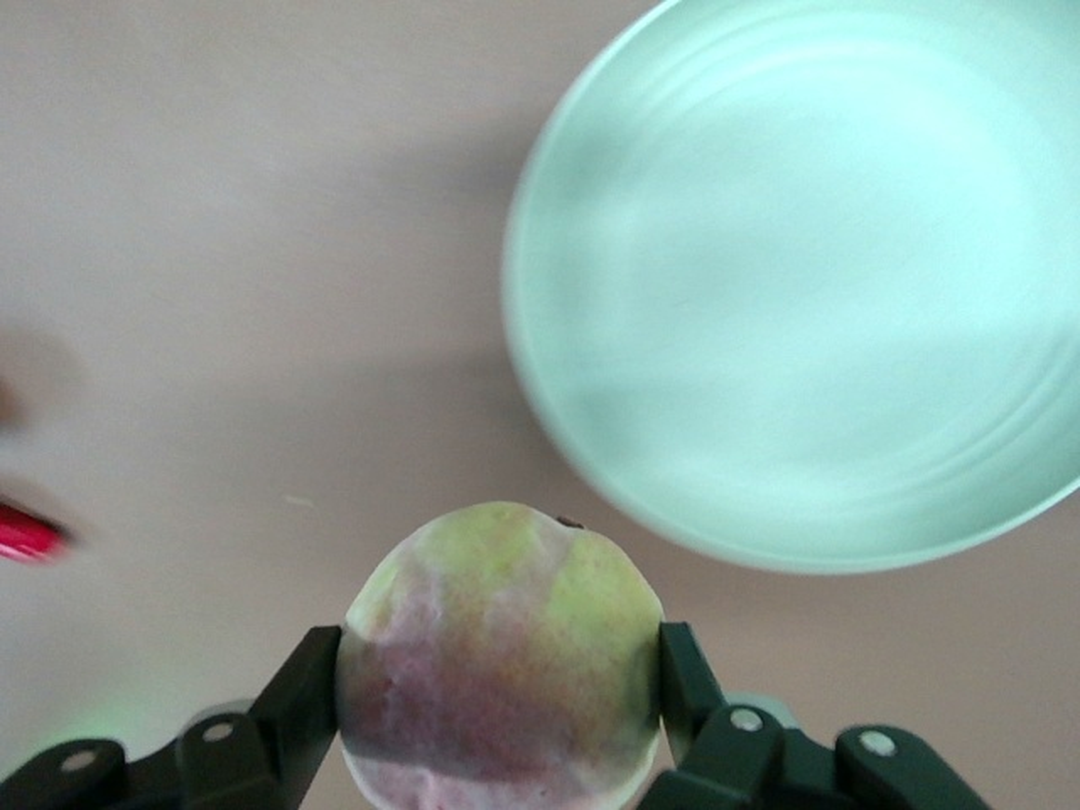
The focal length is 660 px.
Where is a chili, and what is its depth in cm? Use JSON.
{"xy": [26, 530], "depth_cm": 49.0}
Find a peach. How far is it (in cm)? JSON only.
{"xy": [502, 658], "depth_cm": 12.4}
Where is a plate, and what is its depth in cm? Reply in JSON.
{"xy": [793, 286], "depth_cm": 24.8}
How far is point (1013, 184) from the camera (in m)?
0.212
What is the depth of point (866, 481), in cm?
26.5
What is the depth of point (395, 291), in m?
0.313
